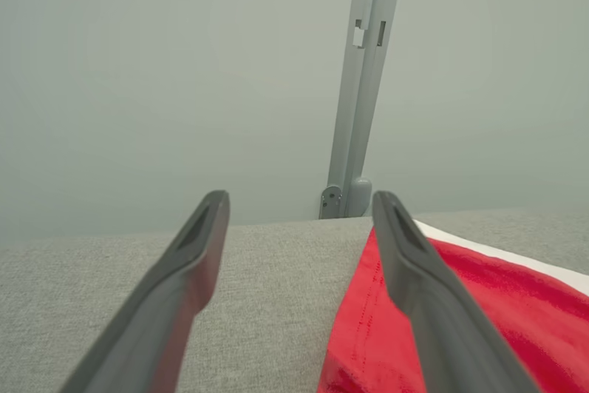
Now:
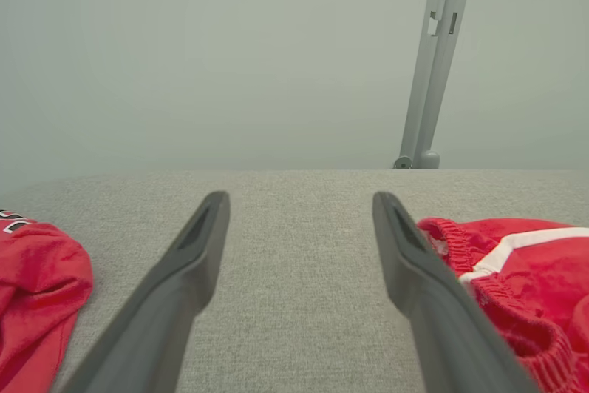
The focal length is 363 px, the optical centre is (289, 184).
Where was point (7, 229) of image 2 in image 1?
out of view
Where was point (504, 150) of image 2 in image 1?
[438, 173]
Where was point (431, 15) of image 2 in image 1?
[357, 23]
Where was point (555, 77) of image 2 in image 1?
[488, 95]
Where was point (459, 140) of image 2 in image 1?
[391, 164]
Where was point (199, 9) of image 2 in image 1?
[59, 6]
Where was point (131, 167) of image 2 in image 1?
out of view
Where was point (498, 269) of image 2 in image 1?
out of view
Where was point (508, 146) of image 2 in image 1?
[443, 169]
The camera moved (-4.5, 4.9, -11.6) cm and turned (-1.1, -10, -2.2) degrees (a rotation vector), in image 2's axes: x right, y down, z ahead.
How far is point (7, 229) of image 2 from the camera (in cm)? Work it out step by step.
In image 1: out of view, so can't triangulate
Estimated depth ≈ 24.1 cm
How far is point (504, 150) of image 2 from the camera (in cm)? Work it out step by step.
In image 1: (438, 173)
Lens distortion: small
Without the rotation = (438, 173) rotated by (1.1, 10, 2.2) degrees = (519, 172)
Parallax in y = 172 − 150 = 22 px
Pixels from centre = 172 − 184 = -12 px
Depth = (focal length × move down − pixels from centre × move ahead) / parallax = (363 × 4.9 − (-12) × (-11.6)) / 22 = (1778.7 − 139.2) / 22 = 1639.5 / 22 = 74.5 cm
